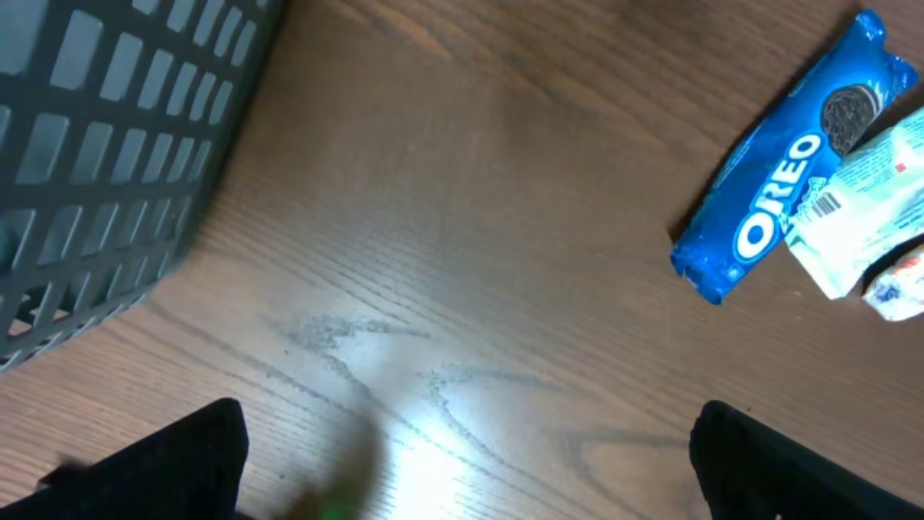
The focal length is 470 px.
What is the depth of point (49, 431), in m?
0.358
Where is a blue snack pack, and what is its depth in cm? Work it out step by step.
Position in the image: (784, 161)
Opposite edges: (682, 275), (887, 53)
Span in the image = √((887 − 682)² + (275 − 53)²) = 302 px
Real span ≈ 18.0 cm
Distance from the camera = focal length × real span / span in the image = 470 × 18.0 / 302 = 28.0 cm
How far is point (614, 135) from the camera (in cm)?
32.1
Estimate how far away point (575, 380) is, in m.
0.346
